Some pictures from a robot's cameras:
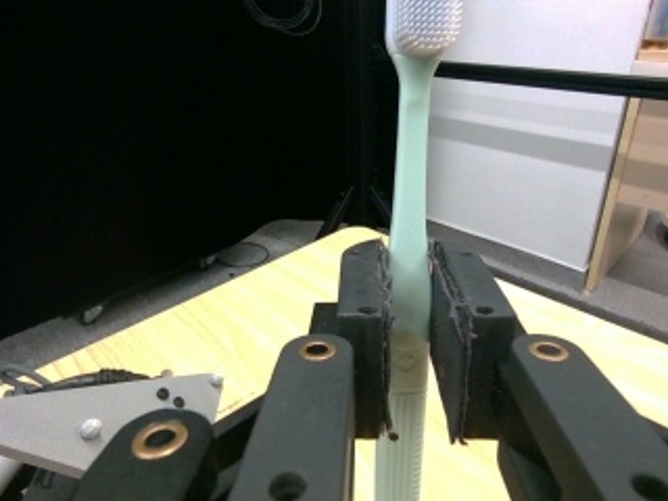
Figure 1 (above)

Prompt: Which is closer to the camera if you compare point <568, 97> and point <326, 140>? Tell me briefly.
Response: Point <568, 97> is the nearer one.

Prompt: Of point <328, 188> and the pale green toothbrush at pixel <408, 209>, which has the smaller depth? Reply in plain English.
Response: The pale green toothbrush at pixel <408, 209>, by the look of it.

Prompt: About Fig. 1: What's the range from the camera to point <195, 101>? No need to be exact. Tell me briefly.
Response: Its depth is about 1.3 meters.

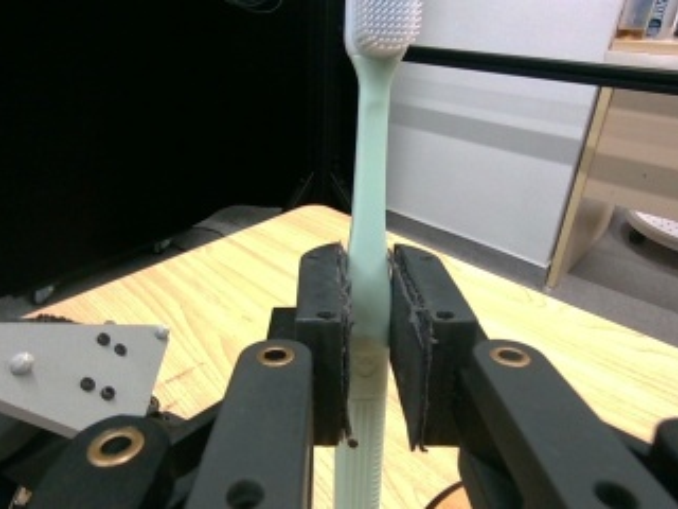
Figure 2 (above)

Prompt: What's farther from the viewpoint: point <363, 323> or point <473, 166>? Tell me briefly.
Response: Point <473, 166>, by depth.

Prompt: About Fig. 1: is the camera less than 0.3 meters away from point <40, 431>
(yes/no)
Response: yes

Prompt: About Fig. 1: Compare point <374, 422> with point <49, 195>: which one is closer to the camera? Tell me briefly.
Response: point <374, 422>

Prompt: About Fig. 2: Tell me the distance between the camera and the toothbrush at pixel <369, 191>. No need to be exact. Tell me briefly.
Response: It's about 0.1 meters away.

